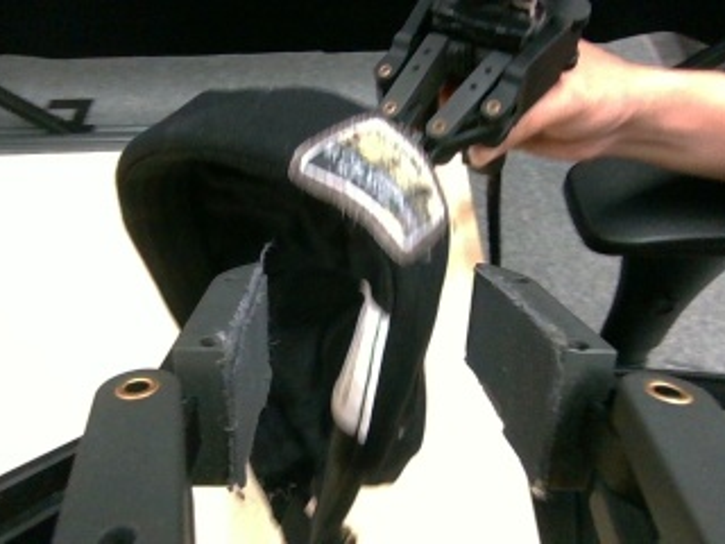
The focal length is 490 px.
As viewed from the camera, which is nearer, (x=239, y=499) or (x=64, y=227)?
(x=239, y=499)

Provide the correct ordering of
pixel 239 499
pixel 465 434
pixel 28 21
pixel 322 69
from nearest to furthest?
pixel 239 499
pixel 465 434
pixel 28 21
pixel 322 69

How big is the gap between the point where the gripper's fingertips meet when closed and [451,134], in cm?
12.3

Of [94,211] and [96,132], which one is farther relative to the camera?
[96,132]

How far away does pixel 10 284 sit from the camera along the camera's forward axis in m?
0.348

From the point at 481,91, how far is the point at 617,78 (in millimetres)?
117

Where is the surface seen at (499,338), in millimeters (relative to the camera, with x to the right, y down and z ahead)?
(24, 12, 91)

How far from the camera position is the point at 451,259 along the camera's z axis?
1.199 ft

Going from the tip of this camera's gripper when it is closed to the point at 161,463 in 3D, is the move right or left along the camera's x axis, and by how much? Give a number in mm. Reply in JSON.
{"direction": "left", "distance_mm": 23}

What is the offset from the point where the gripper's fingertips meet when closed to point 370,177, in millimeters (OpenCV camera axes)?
(1, -32, 13)

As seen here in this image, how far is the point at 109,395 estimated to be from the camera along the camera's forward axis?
0.062 meters

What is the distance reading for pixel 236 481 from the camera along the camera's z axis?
7.7cm

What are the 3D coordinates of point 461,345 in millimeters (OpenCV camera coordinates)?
(64, 48, 327)

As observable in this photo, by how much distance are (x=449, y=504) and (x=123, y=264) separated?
279 mm

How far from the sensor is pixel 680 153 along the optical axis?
332 millimetres

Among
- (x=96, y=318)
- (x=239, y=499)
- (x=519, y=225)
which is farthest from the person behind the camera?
(x=519, y=225)

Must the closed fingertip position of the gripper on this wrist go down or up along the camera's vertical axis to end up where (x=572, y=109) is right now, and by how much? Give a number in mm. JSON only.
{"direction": "up", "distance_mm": 94}

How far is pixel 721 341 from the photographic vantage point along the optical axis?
41.88 inches

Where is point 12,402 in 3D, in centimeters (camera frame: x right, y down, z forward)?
(-22.6, 8.4, 29.9)

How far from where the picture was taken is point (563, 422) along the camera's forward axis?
7.5cm

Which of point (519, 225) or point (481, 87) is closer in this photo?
point (481, 87)

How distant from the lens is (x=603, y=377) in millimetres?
73

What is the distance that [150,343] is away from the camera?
323mm

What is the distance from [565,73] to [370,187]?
189 mm

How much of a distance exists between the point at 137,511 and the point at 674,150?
37.4cm

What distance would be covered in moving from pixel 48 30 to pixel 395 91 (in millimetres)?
1098

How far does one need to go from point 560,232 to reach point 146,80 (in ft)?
4.133
